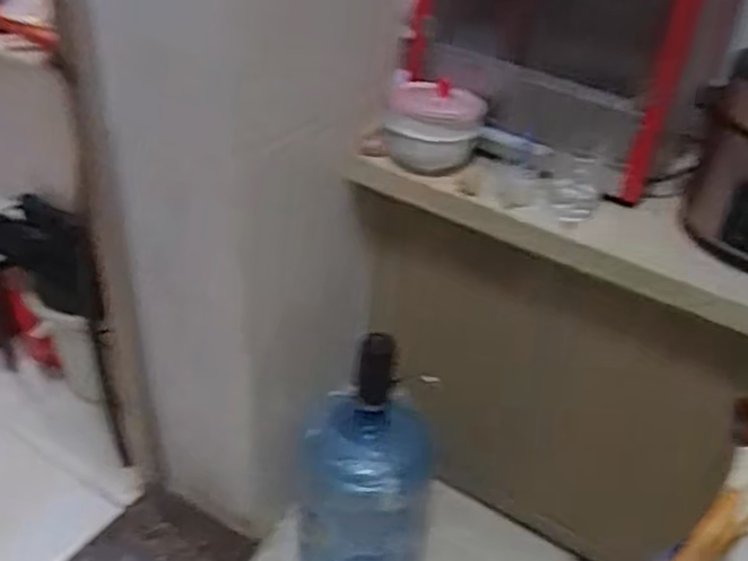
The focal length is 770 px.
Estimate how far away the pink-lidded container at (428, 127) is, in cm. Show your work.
Opposite edges: (383, 126), (483, 126)
Real size ≈ 16.5 cm
Apparent size = 483 - 383 = 100 px
Distance = focal length × real size / apparent size = 770 × 16.5 / 100 = 127.0 cm
